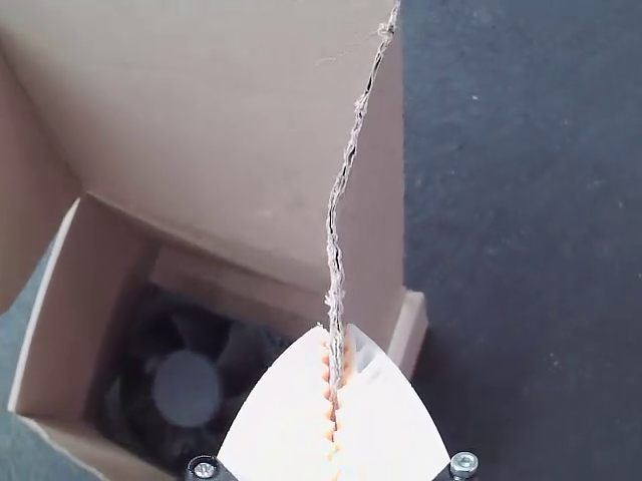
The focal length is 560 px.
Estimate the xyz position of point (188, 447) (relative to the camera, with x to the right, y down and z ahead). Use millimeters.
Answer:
(-76, 105, 274)

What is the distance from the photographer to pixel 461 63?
0.33m

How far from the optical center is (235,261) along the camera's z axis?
283mm

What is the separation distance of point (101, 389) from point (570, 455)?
265 mm

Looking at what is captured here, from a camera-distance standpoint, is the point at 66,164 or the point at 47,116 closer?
the point at 47,116

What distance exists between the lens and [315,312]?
284 mm

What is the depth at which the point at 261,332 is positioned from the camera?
28.4 centimetres

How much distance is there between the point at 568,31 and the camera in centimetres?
32.6

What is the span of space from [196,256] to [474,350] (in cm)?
15.9

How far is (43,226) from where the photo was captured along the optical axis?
8.93 inches

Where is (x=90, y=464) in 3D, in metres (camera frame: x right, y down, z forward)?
(-0.113, 0.101, 0.221)

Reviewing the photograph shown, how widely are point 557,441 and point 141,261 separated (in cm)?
25.0

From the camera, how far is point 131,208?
259 mm

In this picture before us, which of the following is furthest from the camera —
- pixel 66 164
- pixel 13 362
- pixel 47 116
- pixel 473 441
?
pixel 13 362

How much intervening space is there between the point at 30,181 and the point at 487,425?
0.25m

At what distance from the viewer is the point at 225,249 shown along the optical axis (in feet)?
0.89

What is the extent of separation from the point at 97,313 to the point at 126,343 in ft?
0.09

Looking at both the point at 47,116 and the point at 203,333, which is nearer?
the point at 47,116

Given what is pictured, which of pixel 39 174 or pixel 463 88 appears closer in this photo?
pixel 39 174

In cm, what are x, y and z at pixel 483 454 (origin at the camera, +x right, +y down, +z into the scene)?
(8.0, 10.5, 26.1)

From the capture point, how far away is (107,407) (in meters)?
0.28

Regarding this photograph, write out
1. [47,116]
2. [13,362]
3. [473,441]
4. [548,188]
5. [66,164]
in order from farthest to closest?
[13,362]
[548,188]
[473,441]
[66,164]
[47,116]

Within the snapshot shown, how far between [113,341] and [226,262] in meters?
0.08
